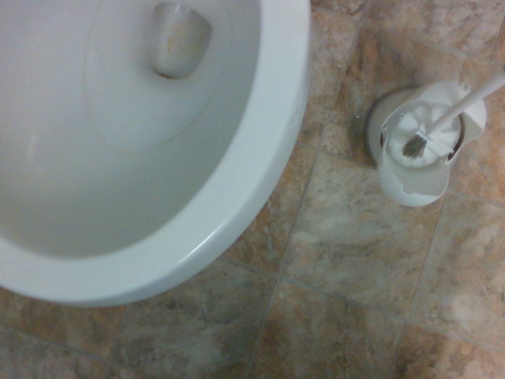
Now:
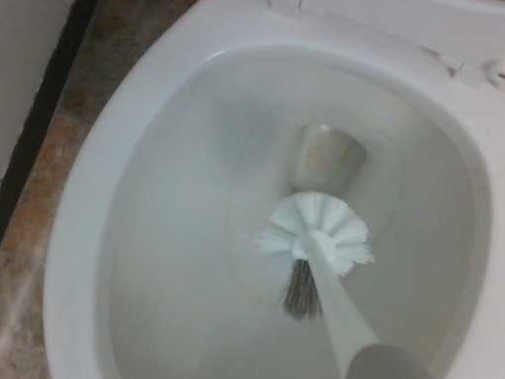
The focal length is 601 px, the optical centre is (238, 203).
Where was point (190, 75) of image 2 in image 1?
out of view
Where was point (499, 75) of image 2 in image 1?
out of view
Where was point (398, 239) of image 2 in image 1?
[216, 106]
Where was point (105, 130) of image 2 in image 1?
out of view
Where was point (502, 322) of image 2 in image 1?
[264, 123]
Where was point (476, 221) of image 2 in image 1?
[250, 55]
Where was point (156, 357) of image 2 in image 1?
out of view
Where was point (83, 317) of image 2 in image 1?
out of view
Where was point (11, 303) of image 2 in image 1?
out of view
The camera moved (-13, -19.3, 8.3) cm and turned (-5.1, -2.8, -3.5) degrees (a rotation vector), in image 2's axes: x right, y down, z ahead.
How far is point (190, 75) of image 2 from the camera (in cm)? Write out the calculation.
Match in image 1: out of view, so can't triangulate
Estimated depth ~ 48.8 cm
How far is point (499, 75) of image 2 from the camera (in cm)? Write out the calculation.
Match in image 1: out of view, so can't triangulate
Estimated depth ~ 41.8 cm
